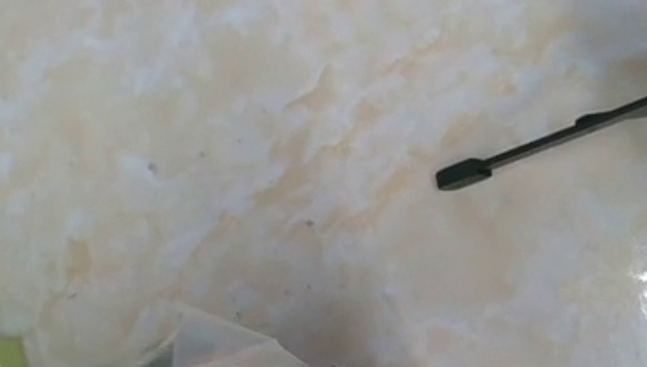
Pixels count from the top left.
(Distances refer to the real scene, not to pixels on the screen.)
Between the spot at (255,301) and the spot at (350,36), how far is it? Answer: About 12.9 cm.
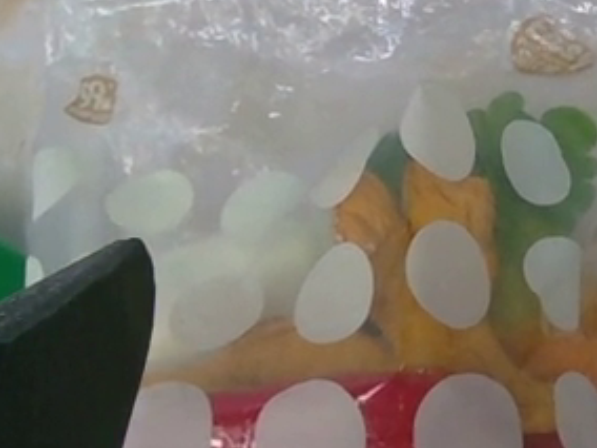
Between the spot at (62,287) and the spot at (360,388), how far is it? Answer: About 13.1 cm.
